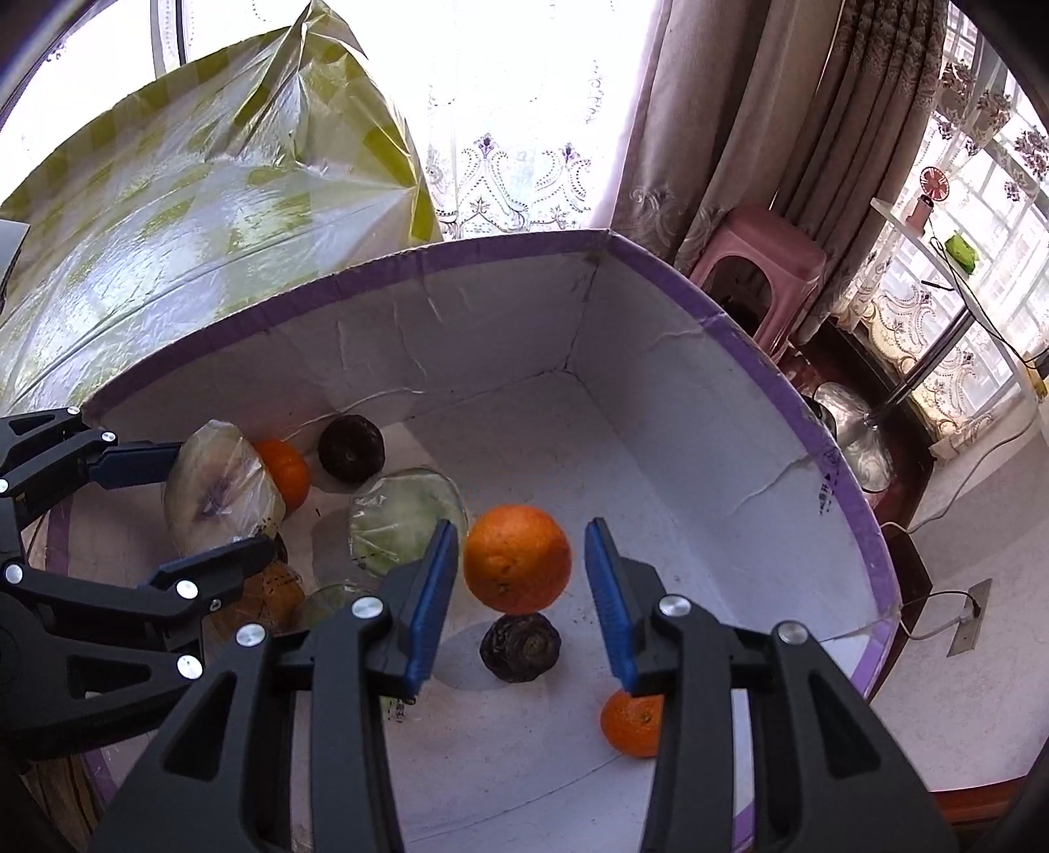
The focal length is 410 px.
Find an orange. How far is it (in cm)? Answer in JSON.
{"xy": [515, 555], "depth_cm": 9.9}
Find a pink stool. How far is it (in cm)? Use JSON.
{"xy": [792, 262], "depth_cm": 74.5}
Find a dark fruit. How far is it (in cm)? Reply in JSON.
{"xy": [518, 647], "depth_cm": 16.9}
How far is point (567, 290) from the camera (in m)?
0.223
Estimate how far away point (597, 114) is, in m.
0.722
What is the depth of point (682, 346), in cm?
19.5
